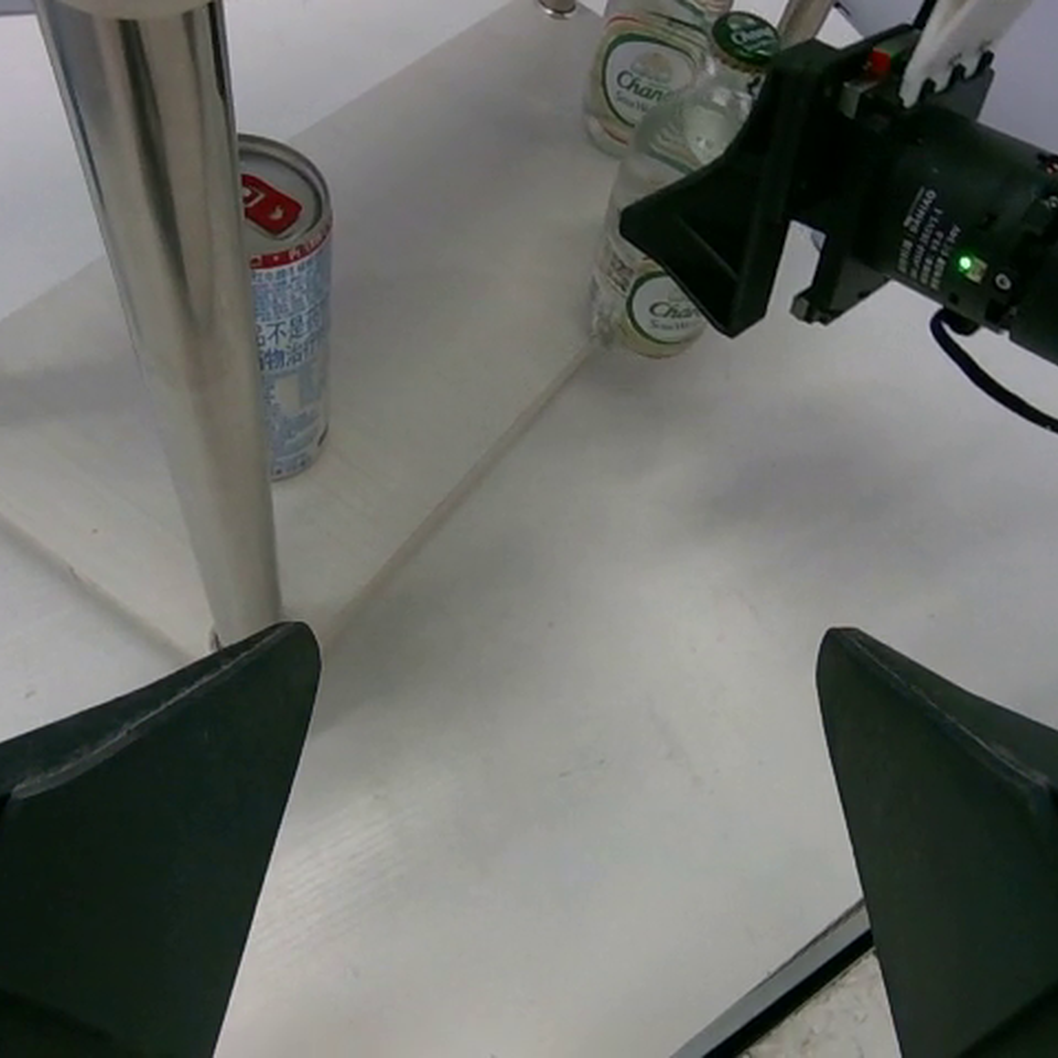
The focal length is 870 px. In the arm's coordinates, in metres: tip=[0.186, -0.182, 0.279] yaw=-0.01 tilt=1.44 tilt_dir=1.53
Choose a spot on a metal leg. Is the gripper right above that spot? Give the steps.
Metal leg: pixel (139, 65)
Going straight down, the gripper lands at: (418, 895)
Error right in the image: about -0.075 m
Error up in the image: about 0.050 m
Image right, in the arm's axes = (cos(yaw), sin(yaw)) = (cos(-0.01), sin(-0.01)) = (1.000, -0.010)
Image up, in the arm's axes = (-sin(yaw), cos(yaw)) = (0.010, 1.000)
Move = error right * image right + error up * image up = -0.075 * (1.000, -0.010) + 0.050 * (0.010, 1.000) = (-0.074, 0.051) m
New position = tip + move = (0.186, -0.182) + (-0.074, 0.051) = (0.112, -0.131) m
Distance to move = sqrt((-0.074)^2 + 0.051^2) = 0.090 m
Lined up (within 0.02 m)? 0.090 >= 0.02, so no
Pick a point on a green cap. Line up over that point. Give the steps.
Green cap: pixel (748, 42)
Going straight down, the gripper lands at: (418, 895)
Error right in the image: about 0.061 m
Error up in the image: about 0.242 m
Image right, in the arm's axes = (cos(yaw), sin(yaw)) = (cos(-0.01), sin(-0.01)) = (1.000, -0.010)
Image up, in the arm's axes = (-sin(yaw), cos(yaw)) = (0.010, 1.000)
Move = error right * image right + error up * image up = 0.061 * (1.000, -0.010) + 0.242 * (0.010, 1.000) = (0.063, 0.241) m
New position = tip + move = (0.186, -0.182) + (0.063, 0.241) = (0.249, 0.059) m
Distance to move = sqrt(0.063^2 + 0.241^2) = 0.249 m
Lined up already (within 0.02 m)? 0.249 >= 0.02, so no
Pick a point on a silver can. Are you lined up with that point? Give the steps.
Silver can: pixel (283, 186)
Going straight down, the gripper lands at: (418, 895)
Error right in the image: about -0.082 m
Error up in the image: about 0.166 m
Image right, in the arm's axes = (cos(yaw), sin(yaw)) = (cos(-0.01), sin(-0.01)) = (1.000, -0.010)
Image up, in the arm's axes = (-sin(yaw), cos(yaw)) = (0.010, 1.000)
Move = error right * image right + error up * image up = -0.082 * (1.000, -0.010) + 0.166 * (0.010, 1.000) = (-0.080, 0.167) m
New position = tip + move = (0.186, -0.182) + (-0.080, 0.167) = (0.106, -0.015) m
Distance to move = sqrt((-0.080)^2 + 0.167^2) = 0.185 m
Lined up (within 0.02 m)? 0.185 >= 0.02, so no
